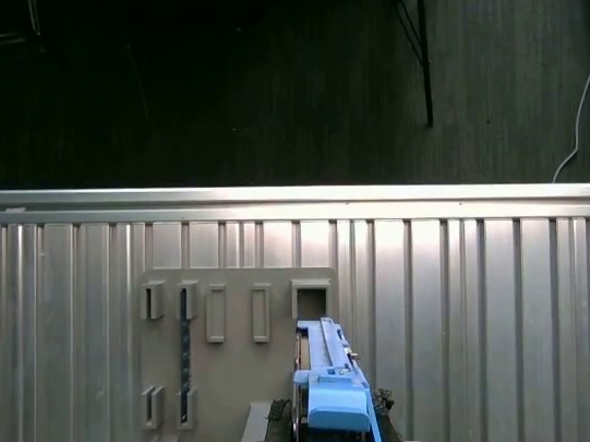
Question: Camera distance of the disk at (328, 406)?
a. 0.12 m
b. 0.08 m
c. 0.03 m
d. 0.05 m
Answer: a

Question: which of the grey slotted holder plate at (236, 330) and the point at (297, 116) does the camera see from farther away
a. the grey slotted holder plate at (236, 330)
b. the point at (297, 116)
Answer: b

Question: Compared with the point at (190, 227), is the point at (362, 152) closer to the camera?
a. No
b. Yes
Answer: a

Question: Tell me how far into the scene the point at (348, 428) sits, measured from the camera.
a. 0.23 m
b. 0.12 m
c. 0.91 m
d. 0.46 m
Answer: b

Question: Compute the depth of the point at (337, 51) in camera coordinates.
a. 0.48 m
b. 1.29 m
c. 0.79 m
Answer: b

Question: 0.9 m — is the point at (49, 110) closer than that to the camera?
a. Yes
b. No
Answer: b

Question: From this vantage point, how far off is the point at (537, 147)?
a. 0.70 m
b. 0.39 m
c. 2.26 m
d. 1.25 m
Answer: d

